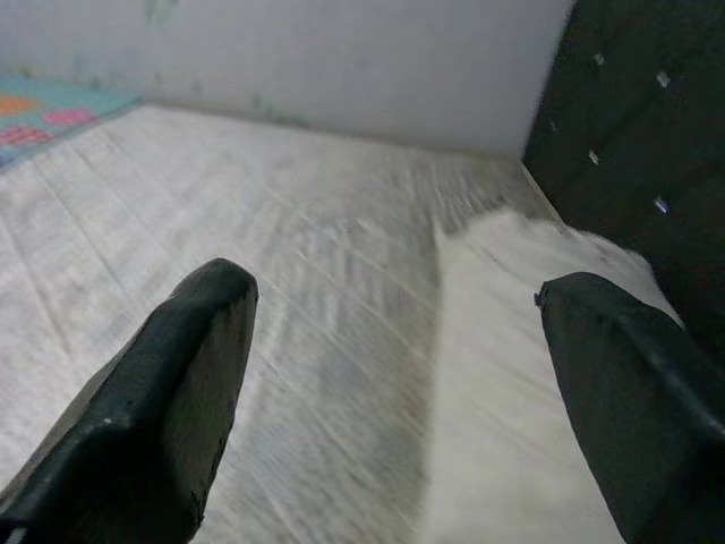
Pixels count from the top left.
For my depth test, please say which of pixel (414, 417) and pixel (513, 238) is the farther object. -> Pixel (513, 238).
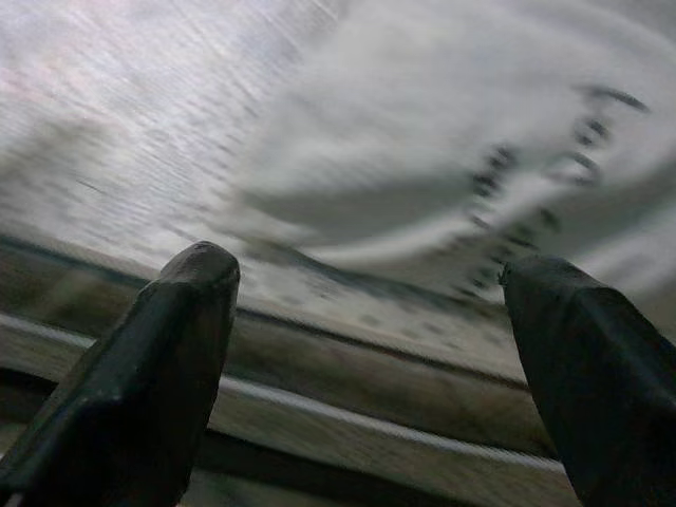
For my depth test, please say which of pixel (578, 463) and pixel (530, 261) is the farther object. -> Pixel (530, 261).
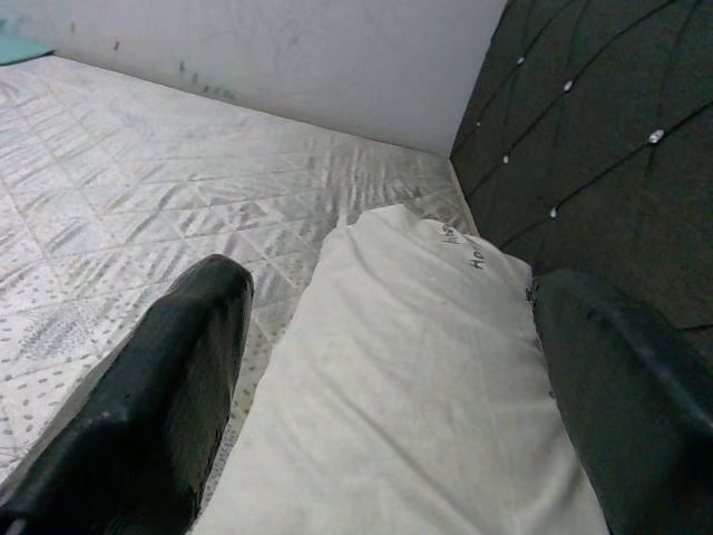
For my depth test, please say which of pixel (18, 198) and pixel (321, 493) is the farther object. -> Pixel (18, 198).
